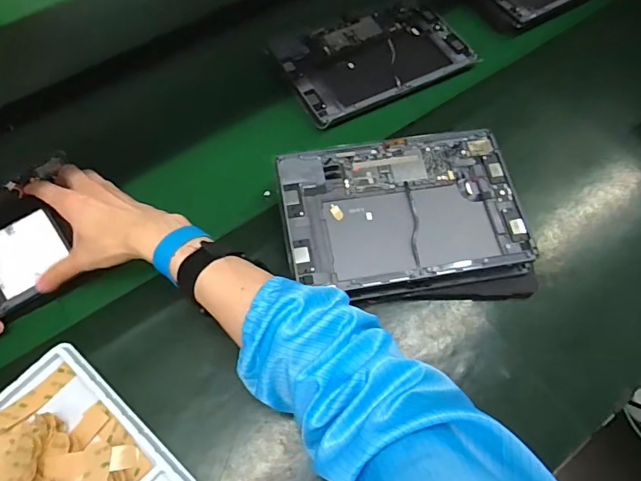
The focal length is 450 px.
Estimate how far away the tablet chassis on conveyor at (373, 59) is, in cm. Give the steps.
Opposite edges: (292, 88), (447, 23)
Real size ≈ 23.8 cm
Size in the image = sqrt((447 - 292)^2 + (88 - 23)^2) = 168 px
Distance = focal length * real size / size in the image = 450 * 23.8 / 168 = 63.8 cm
